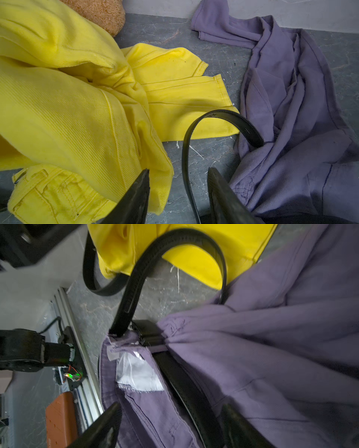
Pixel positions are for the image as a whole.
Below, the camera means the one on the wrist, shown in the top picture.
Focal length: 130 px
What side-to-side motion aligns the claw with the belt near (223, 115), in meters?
About 0.088 meters to the right.
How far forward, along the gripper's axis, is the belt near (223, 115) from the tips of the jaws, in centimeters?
15.4 centimeters from the fingertips.
